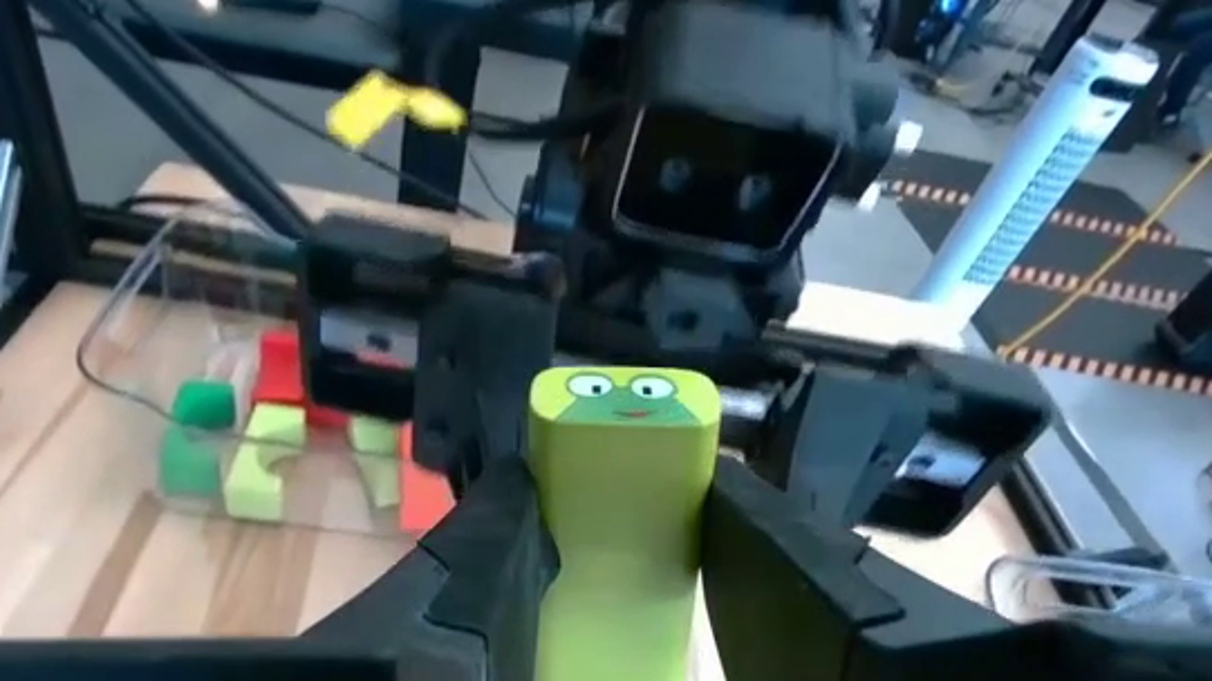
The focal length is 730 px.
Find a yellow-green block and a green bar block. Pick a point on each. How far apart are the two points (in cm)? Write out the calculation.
Yellow-green block: at (254, 491), depth ≈ 39.8 cm
Green bar block: at (204, 404), depth ≈ 42.9 cm
Difference in the image plane ≈ 6.3 cm
Depth difference = 42.9 - 39.8 = 3.1 cm
Total distance = √(difference in the image plane² + depth difference²) = √(6.3² + 3.1²) = 7.0 cm
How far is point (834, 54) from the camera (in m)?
0.16
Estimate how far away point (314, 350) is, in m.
0.18
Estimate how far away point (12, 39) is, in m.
0.41
